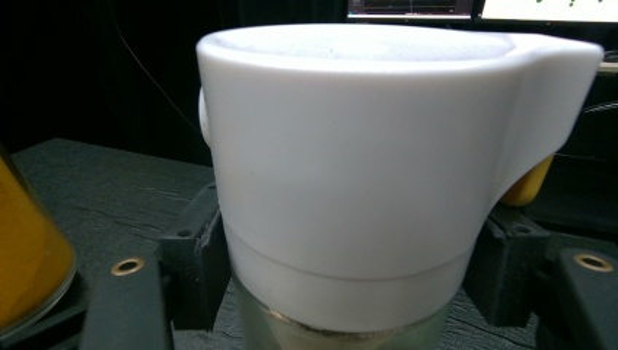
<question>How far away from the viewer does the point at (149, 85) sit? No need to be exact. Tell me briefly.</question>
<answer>Roughly 1188 mm from the viewpoint.</answer>
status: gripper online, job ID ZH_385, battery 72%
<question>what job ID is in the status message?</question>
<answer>The job ID is ZH_385.</answer>
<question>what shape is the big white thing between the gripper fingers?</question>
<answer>It's a round, cup-like shape that tapers slightly toward the bottom, with a projection on the right side of its rim.</answer>
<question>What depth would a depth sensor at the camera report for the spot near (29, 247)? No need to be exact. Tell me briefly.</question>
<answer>133 mm from the camera.</answer>
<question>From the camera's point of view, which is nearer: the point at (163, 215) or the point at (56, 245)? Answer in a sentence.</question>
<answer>It's the point at (56, 245).</answer>
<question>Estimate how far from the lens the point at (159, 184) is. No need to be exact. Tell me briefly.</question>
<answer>Roughly 242 mm.</answer>
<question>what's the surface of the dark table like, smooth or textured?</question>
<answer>textured, with fine uneven lines</answer>
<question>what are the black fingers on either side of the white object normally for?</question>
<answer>gripping and holding objects</answer>
